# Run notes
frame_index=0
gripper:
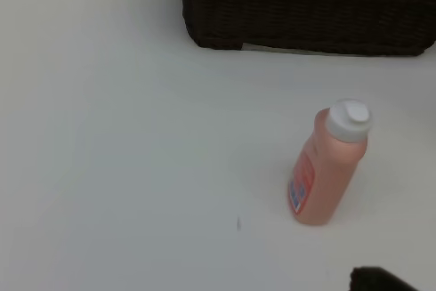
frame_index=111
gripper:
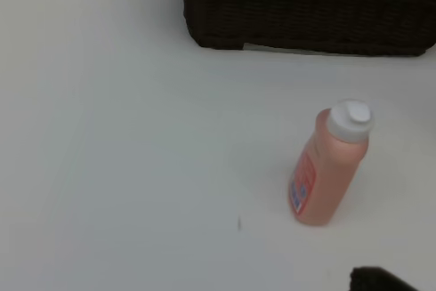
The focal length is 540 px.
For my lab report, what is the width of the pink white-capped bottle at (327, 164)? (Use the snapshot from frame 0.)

~1.5 inches

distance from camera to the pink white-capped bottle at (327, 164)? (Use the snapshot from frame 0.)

~13.8 inches

